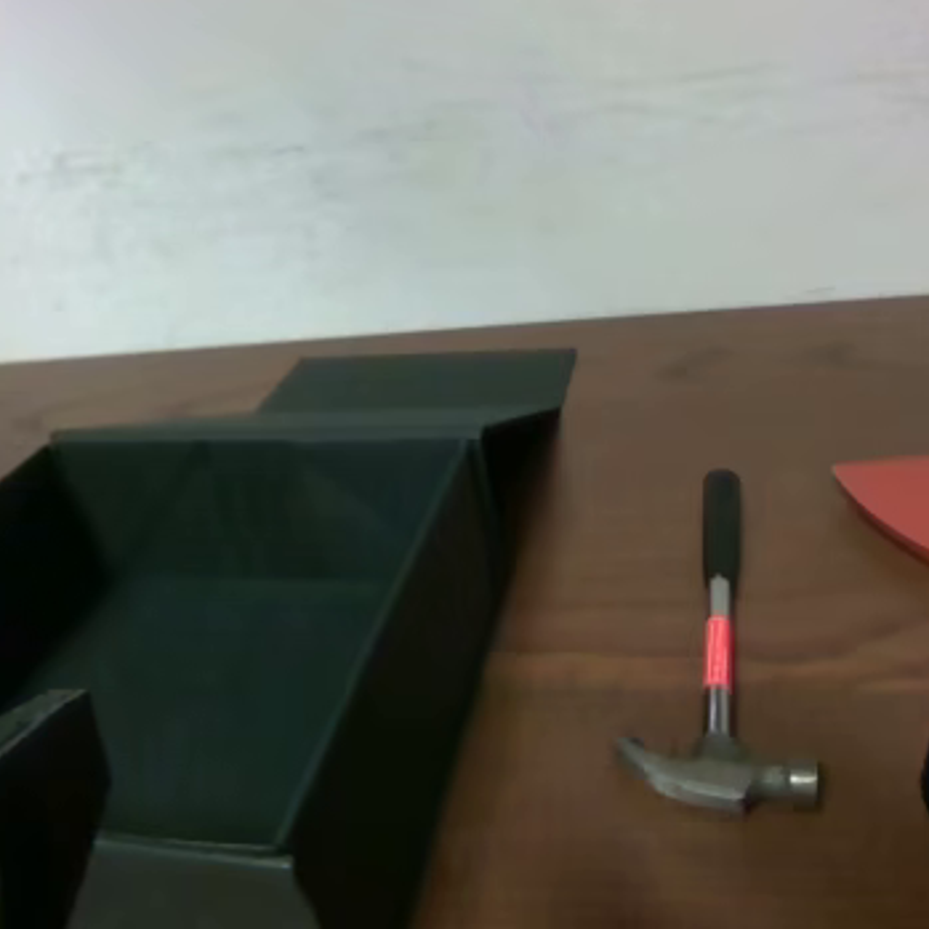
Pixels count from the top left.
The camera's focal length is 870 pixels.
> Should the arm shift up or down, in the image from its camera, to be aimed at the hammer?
down
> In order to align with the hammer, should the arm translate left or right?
right
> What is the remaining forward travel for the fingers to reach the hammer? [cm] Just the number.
13.1
